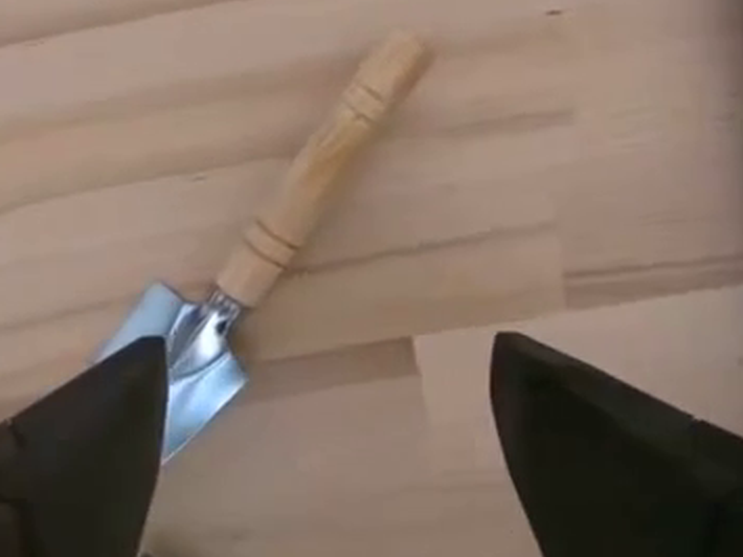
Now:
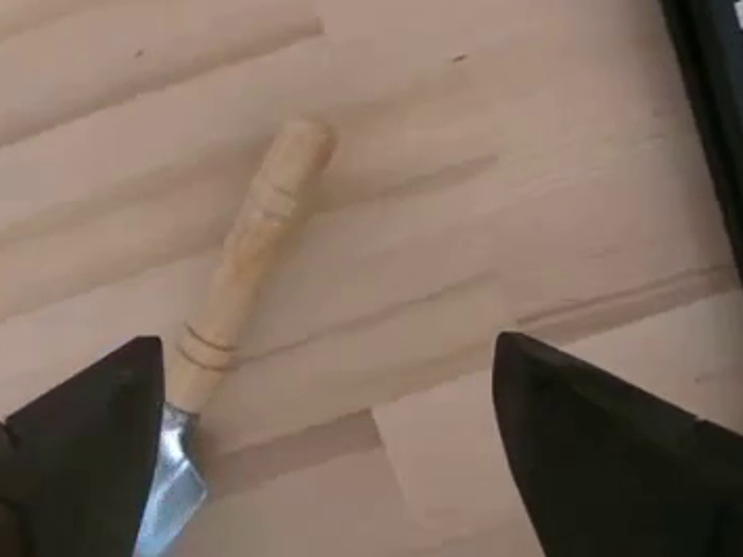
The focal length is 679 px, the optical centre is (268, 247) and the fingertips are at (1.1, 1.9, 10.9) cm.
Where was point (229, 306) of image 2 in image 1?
[298, 205]
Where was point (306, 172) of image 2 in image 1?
[401, 80]
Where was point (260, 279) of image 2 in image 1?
[330, 186]
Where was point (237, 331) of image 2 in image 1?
[303, 232]
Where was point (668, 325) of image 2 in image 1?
[716, 303]
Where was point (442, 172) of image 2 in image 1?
[519, 119]
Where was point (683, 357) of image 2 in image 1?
[727, 337]
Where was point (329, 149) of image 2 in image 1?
[424, 66]
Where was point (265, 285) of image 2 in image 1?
[333, 195]
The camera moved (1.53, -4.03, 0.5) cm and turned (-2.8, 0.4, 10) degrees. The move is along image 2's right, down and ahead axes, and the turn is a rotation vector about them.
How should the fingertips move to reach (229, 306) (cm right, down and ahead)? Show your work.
Same point in image 1: (298, 205)
Lens distortion: small
With the camera's turn undone = (298, 205) rotated by (2.8, -0.4, -10) degrees = (283, 168)
Parallax in y = 168 - 306 = -138 px
Pixels from centre = 168 - 247 = -79 px
Depth = (focal length * move down - pixels from centre * move ahead) / parallax = (679 * (-4.03) - (-79) * 0.5) / (-138) = (-2736.37 - (-39.5)) / (-138) = -2696.87 / (-138) = 19.5 cm
Right of the camera = (x - centre x) * depth / focal length = (229 - 268) * 19.5 / 679 = -1.1 cm
Down from the camera = (y - centre y) * depth / focal length = (306 - 247) * 19.5 / 679 = 1.7 cm
From the fingertips = (right, down, depth) - fingertips = (-1.1, 1.7, 19.5) - (1.1, 1.9, 10.9) = (-2.2, -0.2, 8.6) cm
Is that point where the fingertips would close? no
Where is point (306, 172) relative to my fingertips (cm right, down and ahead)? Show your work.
Same point in image 1: (401, 80)
Lens distortion: small
With the camera's turn undone = (401, 80) rotated by (2.8, -0.4, -10) degrees = (364, 24)
Parallax in y = 24 - 172 = -148 px
Pixels from centre = 24 - 247 = -223 px
Depth = (focal length * move down - pixels from centre * move ahead) / parallax = (679 * (-4.03) - (-223) * 0.5) / (-148) = (-2736.37 - (-111.5)) / (-148) = -2624.87 / (-148) = 17.7 cm
Right of the camera = (x - centre x) * depth / focal length = (306 - 268) * 17.7 / 679 = 1.0 cm
Down from the camera = (y - centre y) * depth / focal length = (172 - 247) * 17.7 / 679 = -2.0 cm
From the fingertips = (right, down, depth) - fingertips = (1.0, -2.0, 17.7) - (1.1, 1.9, 10.9) = (-0.1, -3.9, 6.8) cm
Is that point where the fingertips would close? no
